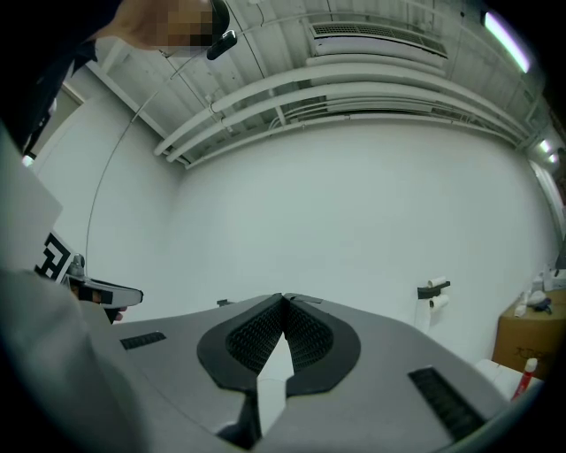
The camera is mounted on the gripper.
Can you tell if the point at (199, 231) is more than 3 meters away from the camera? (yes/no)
no

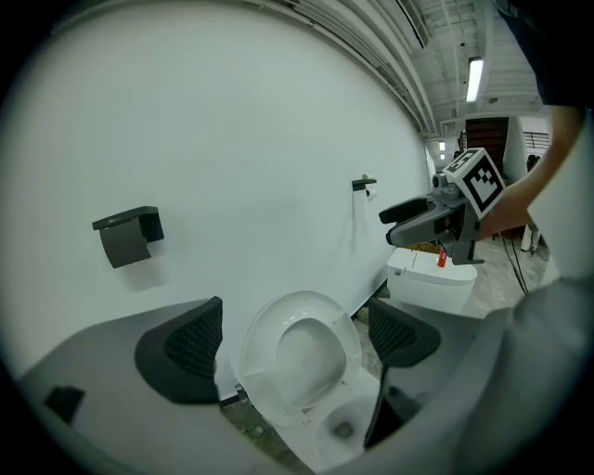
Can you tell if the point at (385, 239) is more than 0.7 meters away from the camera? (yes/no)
yes

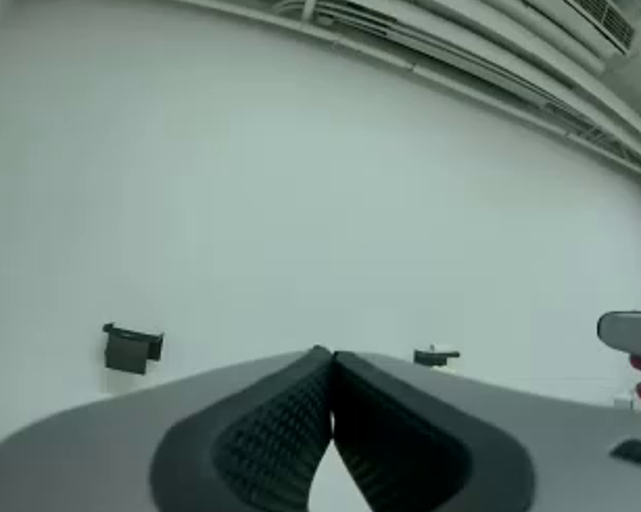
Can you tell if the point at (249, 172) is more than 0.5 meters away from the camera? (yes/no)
yes

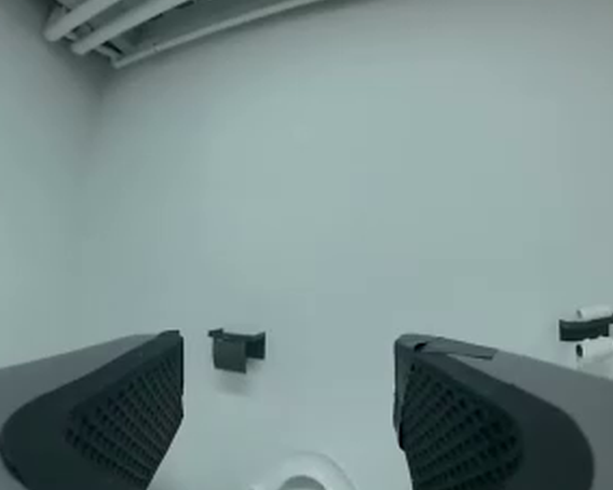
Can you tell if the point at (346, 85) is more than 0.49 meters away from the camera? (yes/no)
yes

